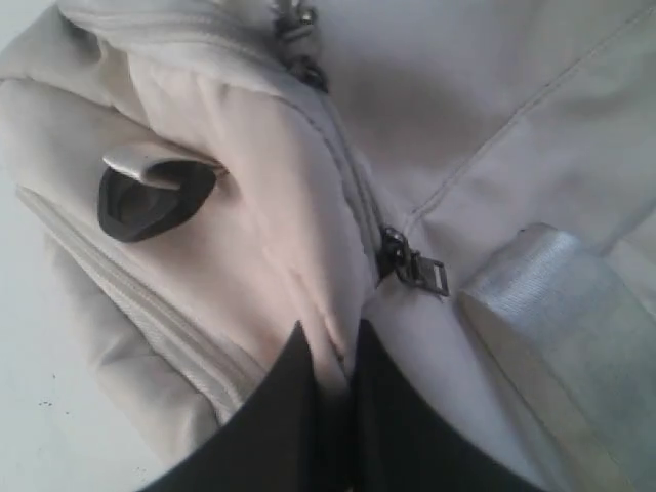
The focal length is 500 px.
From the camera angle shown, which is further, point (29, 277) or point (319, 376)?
point (29, 277)

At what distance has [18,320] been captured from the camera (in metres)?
0.340

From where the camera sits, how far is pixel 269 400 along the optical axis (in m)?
0.082

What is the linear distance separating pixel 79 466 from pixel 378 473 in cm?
30.1

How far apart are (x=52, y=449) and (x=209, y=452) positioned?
0.980ft

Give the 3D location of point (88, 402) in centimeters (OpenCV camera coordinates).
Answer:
(-14.5, 10.9, 31.1)

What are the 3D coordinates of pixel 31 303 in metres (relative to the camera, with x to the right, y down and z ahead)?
(-0.198, 0.054, 0.343)

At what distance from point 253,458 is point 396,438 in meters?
0.020

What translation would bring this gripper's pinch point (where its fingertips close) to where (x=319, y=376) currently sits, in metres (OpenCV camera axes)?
(-0.003, -0.004, -0.027)

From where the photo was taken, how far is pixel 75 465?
29.9 centimetres

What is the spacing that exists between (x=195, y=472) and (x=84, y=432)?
290mm

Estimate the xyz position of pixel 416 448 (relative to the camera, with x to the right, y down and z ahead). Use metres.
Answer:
(0.012, 0.030, 0.069)

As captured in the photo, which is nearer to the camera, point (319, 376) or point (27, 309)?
point (319, 376)

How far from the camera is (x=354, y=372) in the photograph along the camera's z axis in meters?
0.092

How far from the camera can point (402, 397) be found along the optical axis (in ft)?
0.273

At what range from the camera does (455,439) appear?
2.73 inches

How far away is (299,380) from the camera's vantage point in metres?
0.088

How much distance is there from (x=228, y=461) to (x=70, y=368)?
0.302 meters

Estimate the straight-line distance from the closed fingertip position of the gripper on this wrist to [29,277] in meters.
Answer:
0.309

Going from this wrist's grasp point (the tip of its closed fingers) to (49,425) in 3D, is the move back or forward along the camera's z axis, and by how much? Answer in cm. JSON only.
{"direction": "forward", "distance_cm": 19.1}

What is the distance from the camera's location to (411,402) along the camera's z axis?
0.267ft

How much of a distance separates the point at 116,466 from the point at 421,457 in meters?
0.285

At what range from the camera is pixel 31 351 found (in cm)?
33.1
